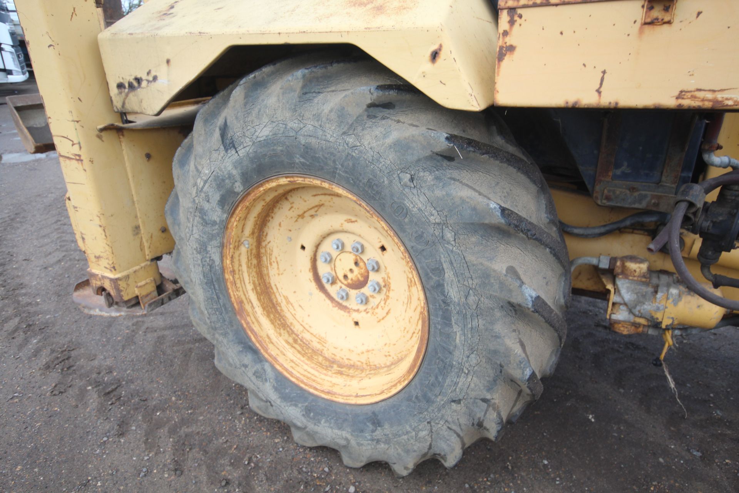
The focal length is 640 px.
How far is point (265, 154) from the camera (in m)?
1.757
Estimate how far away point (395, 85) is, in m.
1.587
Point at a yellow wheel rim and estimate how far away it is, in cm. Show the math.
Location: (325, 289)
Opposite edges: (252, 189), (396, 391)
Apparent size = √((396 - 252)² + (391 - 189)²) = 248 px
Real size ≈ 79.5 cm
Depth = focal length × real size / apparent size = 640 × 79.5 / 248 = 205.2 cm
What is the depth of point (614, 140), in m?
1.735
